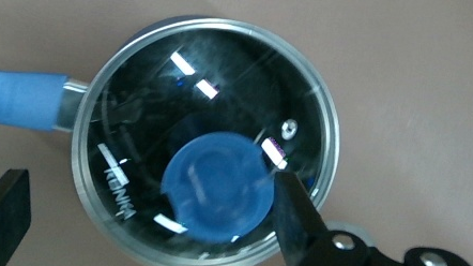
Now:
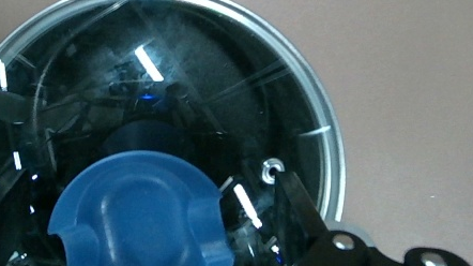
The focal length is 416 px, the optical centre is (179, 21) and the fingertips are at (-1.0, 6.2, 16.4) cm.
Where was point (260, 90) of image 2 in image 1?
[267, 67]
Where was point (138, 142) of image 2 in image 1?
[195, 125]
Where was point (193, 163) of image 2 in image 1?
[239, 133]
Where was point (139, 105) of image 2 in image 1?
[189, 100]
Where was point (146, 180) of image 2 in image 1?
[214, 151]
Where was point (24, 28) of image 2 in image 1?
[106, 69]
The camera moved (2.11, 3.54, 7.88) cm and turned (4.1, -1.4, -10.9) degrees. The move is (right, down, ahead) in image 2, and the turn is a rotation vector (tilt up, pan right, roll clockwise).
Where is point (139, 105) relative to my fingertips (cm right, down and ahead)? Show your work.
Same point in image 1: (189, 100)
Lens distortion: small
Without the rotation = (189, 100) rotated by (-4.1, 1.4, 10.9) degrees = (181, 133)
Shift in x = 181 - 139 = 42 px
Pixels from centre = 181 - 179 = 2 px
Depth = (focal length · move right - pixels from centre · move ahead) / shift = (416 · 2.11 - 2 · 7.88) / 42 = (877.76 - 15.76) / 42 = 862 / 42 = 20.5 cm
Right of the camera = (x - centre x) · depth / focal length = (139 - 179) · 20.5 / 416 = -2.0 cm
Down from the camera = (y - centre y) · depth / focal length = (105 - 21) · 20.5 / 416 = 4.1 cm
From the fingertips = (right, down, depth) - fingertips = (-2.0, 4.1, 20.5) - (-1.0, 6.2, 16.4) = (-1.0, -2.1, 4.1) cm
If I closed now, would that point be between the fingertips? no
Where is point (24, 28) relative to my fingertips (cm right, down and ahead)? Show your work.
Same point in image 1: (106, 69)
Lens distortion: small
Without the rotation = (106, 69) rotated by (-4.1, 1.4, 10.9) degrees = (105, 85)
Shift in x = 105 - 24 = 81 px
Pixels from centre = 105 - 179 = -74 px
Depth = (focal length · move right - pixels from centre · move ahead) / shift = (416 · 2.11 - (-74) · 7.88) / 81 = (877.76 - (-583.12)) / 81 = 1460.88 / 81 = 18.0 cm
Right of the camera = (x - centre x) · depth / focal length = (24 - 179) · 18.0 / 416 = -6.7 cm
Down from the camera = (y - centre y) · depth / focal length = (28 - 21) · 18.0 / 416 = 0.3 cm
From the fingertips = (right, down, depth) - fingertips = (-6.7, 0.3, 18.0) - (-1.0, 6.2, 16.4) = (-5.7, -5.9, 1.6) cm
If I closed now, would that point be between the fingertips? no
